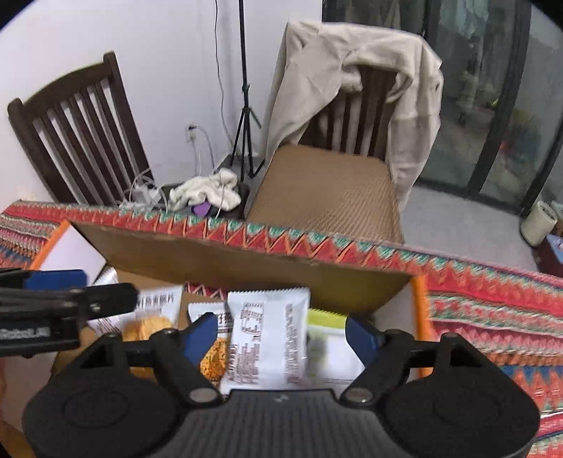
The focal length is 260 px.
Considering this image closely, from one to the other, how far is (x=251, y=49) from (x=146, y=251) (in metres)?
1.327

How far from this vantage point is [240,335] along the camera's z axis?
178 mm

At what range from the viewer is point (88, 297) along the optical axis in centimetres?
9.9

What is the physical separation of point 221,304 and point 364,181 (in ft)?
2.149

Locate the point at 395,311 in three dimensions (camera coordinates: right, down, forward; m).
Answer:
(0.083, 0.058, 0.173)

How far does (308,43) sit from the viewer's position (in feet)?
2.132

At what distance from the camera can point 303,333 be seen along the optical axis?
17.7 cm

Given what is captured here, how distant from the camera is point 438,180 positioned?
1587mm

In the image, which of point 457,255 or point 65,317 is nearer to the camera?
point 65,317

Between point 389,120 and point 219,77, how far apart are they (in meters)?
0.952

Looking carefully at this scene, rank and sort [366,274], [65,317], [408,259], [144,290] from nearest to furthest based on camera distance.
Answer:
[65,317] < [366,274] < [144,290] < [408,259]

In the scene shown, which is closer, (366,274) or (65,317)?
(65,317)

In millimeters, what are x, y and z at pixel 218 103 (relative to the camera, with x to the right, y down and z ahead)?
(-343, -699, 1323)

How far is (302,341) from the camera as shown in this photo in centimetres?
17.3

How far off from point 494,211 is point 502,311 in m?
1.834

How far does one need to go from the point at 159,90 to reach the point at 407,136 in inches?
36.84

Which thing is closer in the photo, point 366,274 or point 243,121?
point 366,274

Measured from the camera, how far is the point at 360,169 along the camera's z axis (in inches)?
31.15

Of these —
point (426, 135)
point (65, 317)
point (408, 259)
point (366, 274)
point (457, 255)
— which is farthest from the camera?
point (457, 255)

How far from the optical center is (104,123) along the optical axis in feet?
2.123

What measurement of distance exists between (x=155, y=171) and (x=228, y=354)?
104.3 centimetres

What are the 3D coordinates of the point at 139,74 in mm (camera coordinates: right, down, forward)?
(-515, -584, 751)

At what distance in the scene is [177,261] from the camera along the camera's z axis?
214 millimetres
